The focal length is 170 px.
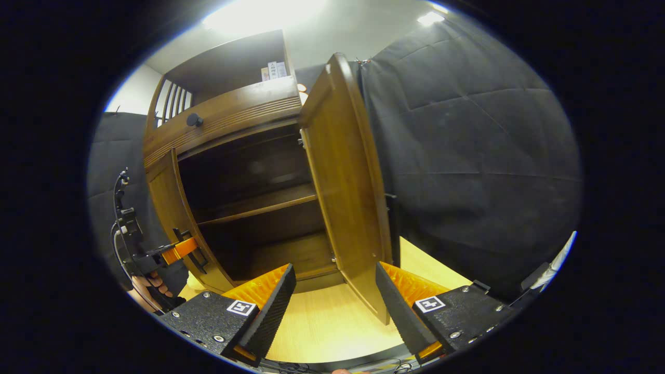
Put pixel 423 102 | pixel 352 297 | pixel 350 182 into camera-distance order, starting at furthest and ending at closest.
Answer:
pixel 423 102, pixel 352 297, pixel 350 182

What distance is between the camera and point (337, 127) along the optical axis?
0.169m

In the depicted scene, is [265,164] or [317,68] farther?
[317,68]

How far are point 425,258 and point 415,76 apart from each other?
3.039 feet

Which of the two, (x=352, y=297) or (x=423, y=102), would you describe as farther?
(x=423, y=102)

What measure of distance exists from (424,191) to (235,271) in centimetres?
94.2

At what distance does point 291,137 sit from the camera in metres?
0.674

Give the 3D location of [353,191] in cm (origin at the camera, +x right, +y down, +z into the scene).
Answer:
(2.2, 0.1, 18.3)

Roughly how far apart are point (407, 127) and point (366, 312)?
0.903 m

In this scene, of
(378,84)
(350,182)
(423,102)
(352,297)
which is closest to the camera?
(350,182)

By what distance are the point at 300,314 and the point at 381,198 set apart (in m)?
0.525

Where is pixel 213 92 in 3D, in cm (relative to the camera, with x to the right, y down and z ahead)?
(-63.8, -59.7, 55.1)

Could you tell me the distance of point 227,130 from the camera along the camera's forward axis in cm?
32.4

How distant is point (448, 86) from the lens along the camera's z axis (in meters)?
0.419

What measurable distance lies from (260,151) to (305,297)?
68.6 centimetres

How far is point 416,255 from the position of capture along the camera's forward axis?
0.533m

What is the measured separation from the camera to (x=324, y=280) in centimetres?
49.7

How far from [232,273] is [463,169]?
3.382ft

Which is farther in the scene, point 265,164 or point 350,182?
point 265,164

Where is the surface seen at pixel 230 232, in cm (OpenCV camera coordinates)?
(-53.2, 24.5, 71.4)

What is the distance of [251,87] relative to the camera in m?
0.322

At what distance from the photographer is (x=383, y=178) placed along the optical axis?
101.7 cm

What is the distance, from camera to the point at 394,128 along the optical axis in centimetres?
82.6
